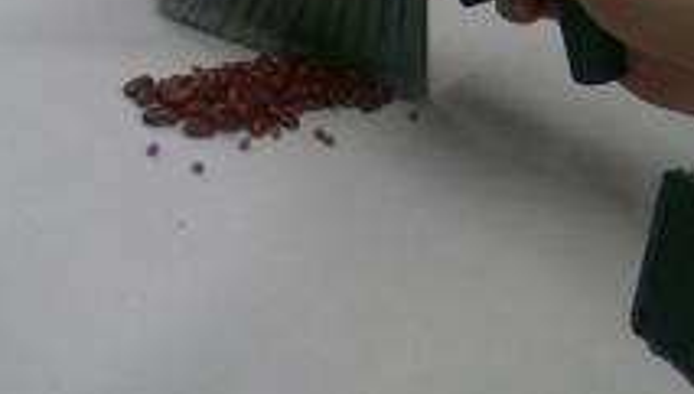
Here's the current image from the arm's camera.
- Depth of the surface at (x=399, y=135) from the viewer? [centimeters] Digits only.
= 33.9
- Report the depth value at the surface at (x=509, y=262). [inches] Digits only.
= 11.6
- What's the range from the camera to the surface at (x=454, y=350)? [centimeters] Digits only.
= 25.0
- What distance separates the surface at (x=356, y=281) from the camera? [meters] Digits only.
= 0.258
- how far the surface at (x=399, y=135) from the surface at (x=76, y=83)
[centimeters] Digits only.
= 14.9
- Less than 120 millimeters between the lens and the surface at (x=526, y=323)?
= no
